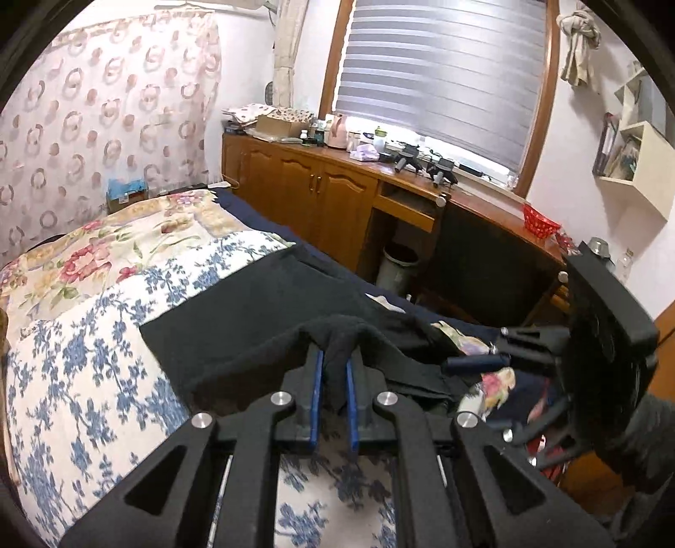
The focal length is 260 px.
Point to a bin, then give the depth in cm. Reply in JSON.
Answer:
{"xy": [396, 265], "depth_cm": 151.8}

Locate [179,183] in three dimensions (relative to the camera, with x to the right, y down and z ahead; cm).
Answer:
(-123.6, -77.4, 168.9)

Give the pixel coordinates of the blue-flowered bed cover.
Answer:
(85, 379)

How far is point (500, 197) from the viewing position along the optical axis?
1157 millimetres

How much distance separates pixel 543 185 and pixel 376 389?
1484 millimetres

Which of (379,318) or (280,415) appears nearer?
(280,415)

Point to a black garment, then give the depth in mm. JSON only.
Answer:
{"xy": [252, 329], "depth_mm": 268}

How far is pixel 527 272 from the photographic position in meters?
0.569

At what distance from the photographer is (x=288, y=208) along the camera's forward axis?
1662 mm

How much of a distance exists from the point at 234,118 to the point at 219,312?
1941 mm

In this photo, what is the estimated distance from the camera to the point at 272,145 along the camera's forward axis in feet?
4.997

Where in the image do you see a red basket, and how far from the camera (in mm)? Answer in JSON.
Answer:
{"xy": [539, 221], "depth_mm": 927}

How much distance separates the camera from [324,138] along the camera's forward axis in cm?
159.3

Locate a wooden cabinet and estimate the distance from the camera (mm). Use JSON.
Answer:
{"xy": [321, 190], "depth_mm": 1425}

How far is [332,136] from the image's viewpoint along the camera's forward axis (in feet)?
4.882

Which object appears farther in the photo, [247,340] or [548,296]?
[548,296]

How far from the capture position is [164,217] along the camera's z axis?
1000 millimetres

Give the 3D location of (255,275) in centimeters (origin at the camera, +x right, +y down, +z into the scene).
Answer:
(-10.4, -0.8, 32.9)

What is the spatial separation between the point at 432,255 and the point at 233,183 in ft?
6.007

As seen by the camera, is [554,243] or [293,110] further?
[293,110]

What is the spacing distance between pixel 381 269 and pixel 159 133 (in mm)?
1895

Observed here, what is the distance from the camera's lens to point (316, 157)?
1.354 meters
